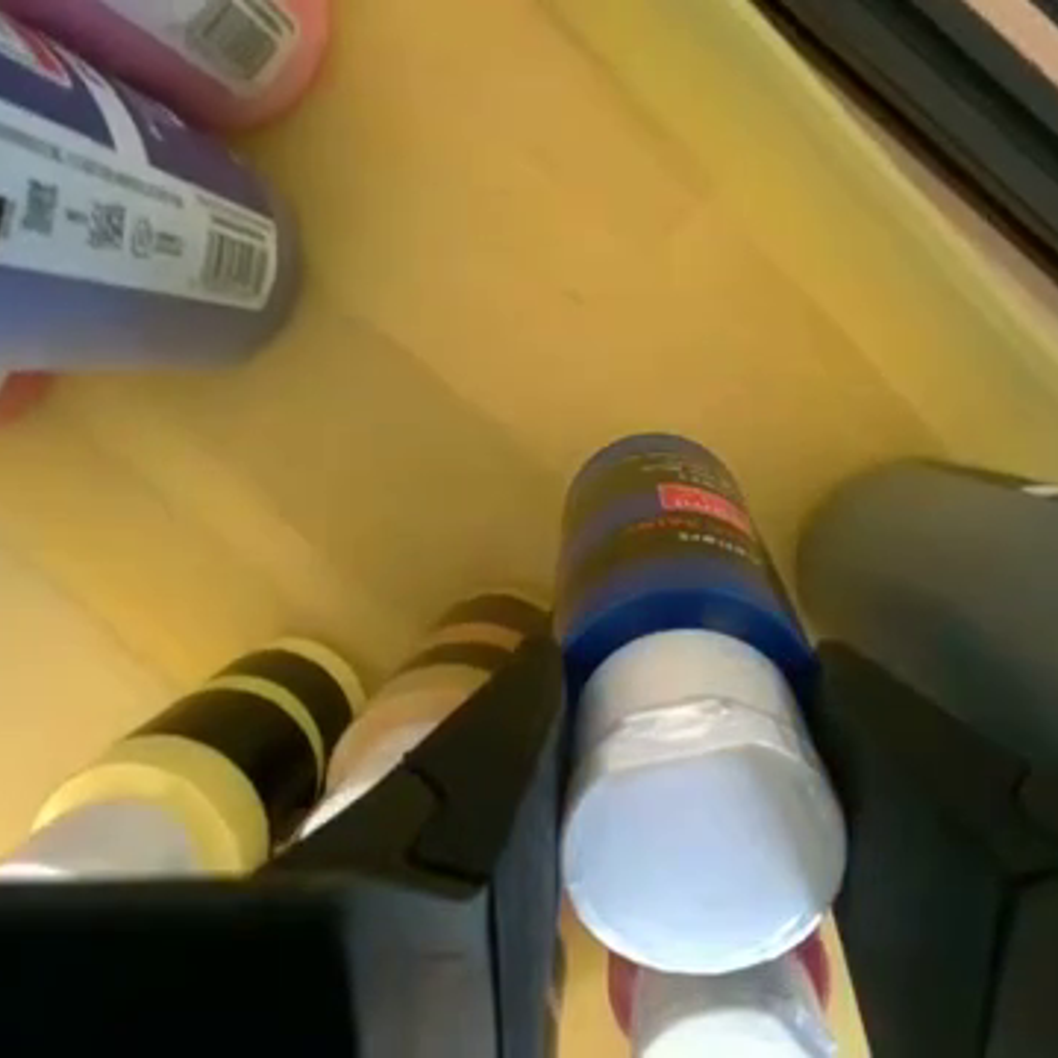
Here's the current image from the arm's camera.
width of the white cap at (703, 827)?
I'd put it at 25 mm.
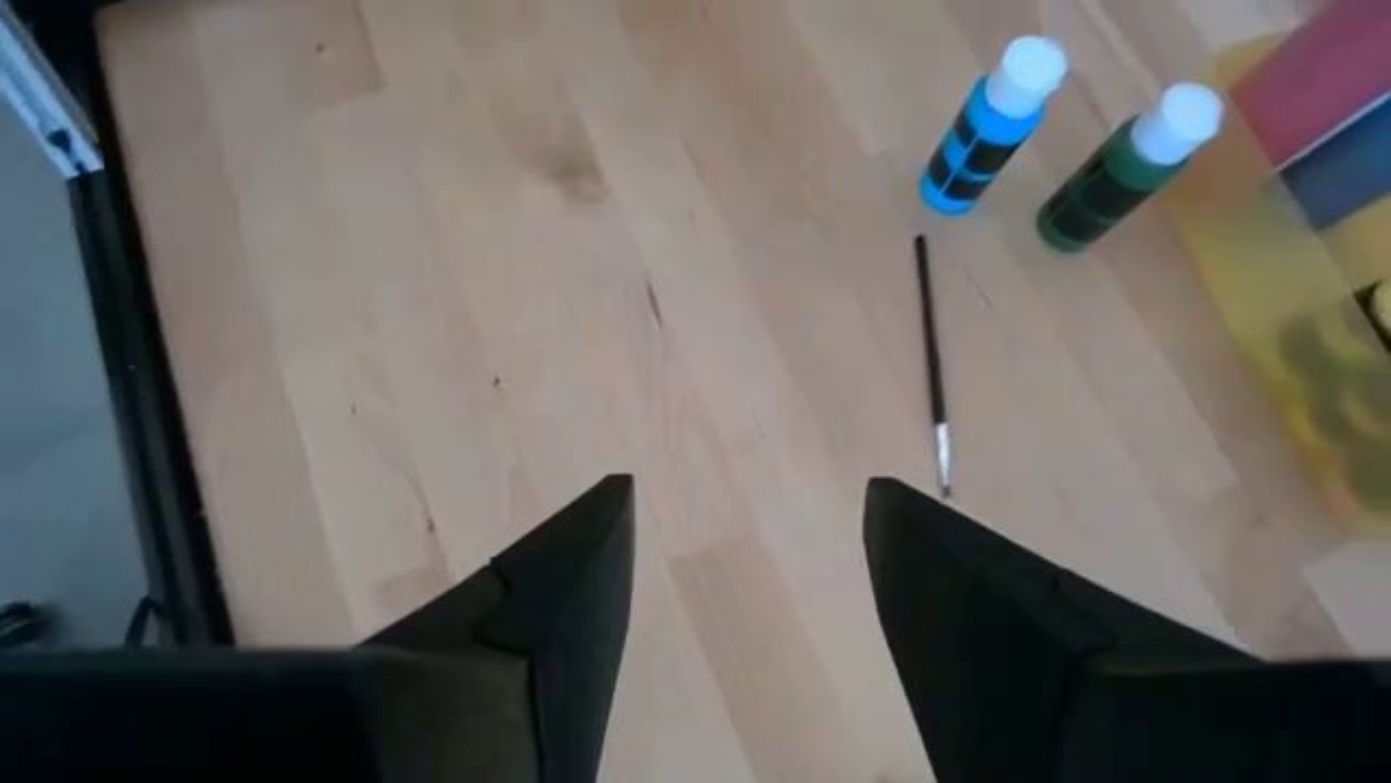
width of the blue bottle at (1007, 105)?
I'd put it at 31 mm.
